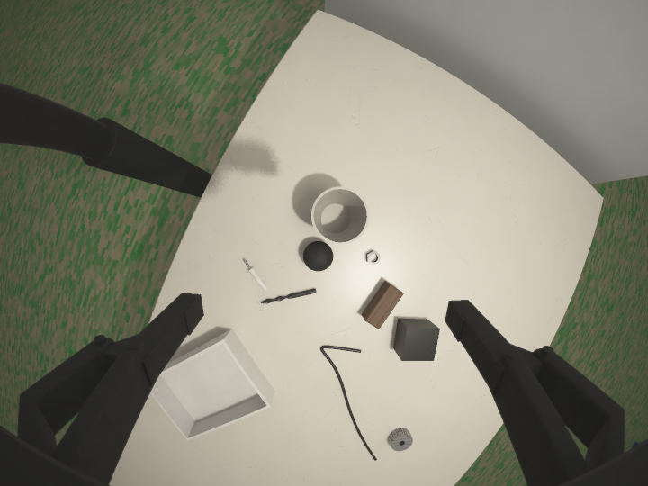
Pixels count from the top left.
How far are you from the block at [382, 304]? Measure from the fingertips. Report lengths in centimetres.
31.6 centimeters.
In which lateral direction, left or right, does the bin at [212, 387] sit relative to the gripper?
Left.
hand lined up w/ the cup to within 5 centimeters? (Y/N)
Y.
